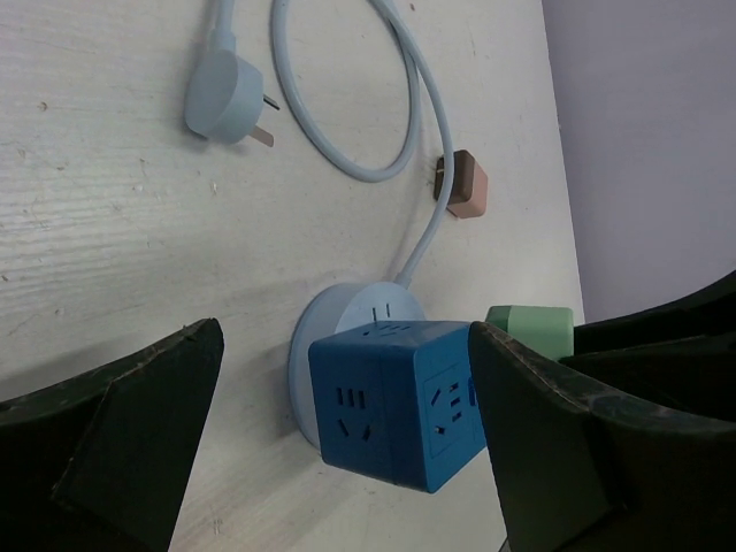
[request] If the blue cube socket at (399, 422) stays put and the green block at (543, 328) is nudged so they separate, which way is the green block at (543, 328) nudged, left or right, as the camera sees it?
[reply] Right
[request] Does the blue cube socket at (399, 422) miss out on being the more distant of it and the brown adapter at (468, 198) from the lens?
[reply] Yes
[request] Which of the blue cube socket at (399, 422) or the brown adapter at (468, 198) could a straight wire from the camera reach using the shorter length?
[reply] The blue cube socket
[request] Trimming the image upward from its lower edge, which of the brown adapter at (468, 198) or the blue cube socket at (399, 422) is the last to be trimmed off?
[reply] The brown adapter
[request] If the blue cube socket at (399, 422) tows the green block at (543, 328) behind it, which way is the pair heading in the image, right or left?
[reply] Left
